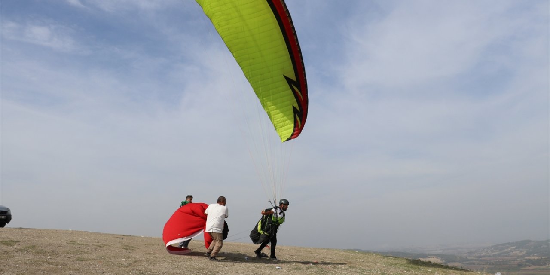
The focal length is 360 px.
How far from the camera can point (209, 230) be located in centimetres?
934

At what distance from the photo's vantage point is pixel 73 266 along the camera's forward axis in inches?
296

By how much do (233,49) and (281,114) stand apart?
2766 mm

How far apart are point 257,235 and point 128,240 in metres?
5.23

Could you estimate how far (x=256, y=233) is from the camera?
10.2m

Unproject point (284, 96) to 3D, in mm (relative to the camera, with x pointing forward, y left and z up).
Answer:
(12156, -322, 1381)

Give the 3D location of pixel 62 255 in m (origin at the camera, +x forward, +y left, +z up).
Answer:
(8.54, 4.97, -2.75)

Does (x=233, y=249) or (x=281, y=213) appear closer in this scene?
(x=281, y=213)

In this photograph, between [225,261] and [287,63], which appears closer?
[225,261]

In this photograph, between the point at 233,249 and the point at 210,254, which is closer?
the point at 210,254

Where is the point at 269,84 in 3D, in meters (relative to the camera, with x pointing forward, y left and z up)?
(12.30, 0.20, 1.80)

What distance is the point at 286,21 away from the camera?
11070 mm

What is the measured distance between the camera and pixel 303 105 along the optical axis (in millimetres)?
11953

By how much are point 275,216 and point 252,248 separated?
3.84 m

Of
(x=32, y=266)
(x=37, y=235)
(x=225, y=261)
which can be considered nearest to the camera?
(x=32, y=266)

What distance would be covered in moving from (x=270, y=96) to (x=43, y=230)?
30.8 feet

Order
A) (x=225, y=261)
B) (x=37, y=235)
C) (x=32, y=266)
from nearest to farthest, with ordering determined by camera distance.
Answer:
(x=32, y=266) → (x=225, y=261) → (x=37, y=235)

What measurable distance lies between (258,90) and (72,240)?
7.42 m

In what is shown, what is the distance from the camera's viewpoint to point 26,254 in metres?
8.25

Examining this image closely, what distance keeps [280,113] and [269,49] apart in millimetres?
2196

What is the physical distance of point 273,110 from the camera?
41.7ft

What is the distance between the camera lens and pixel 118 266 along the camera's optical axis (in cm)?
769

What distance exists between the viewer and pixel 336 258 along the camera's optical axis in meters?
12.2
